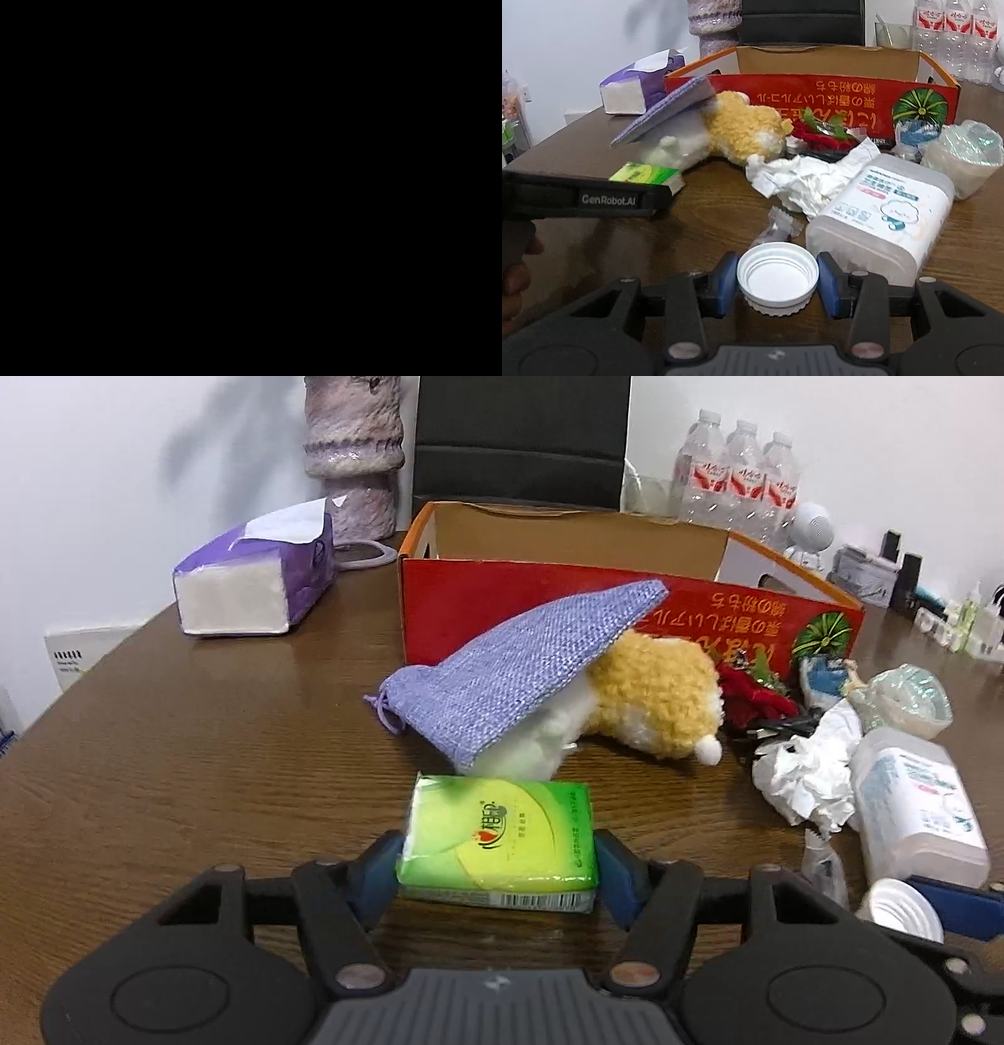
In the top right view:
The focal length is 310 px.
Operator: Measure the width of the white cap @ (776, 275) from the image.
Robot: 3.1 centimeters
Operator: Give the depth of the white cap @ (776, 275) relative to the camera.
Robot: 11.7 centimeters
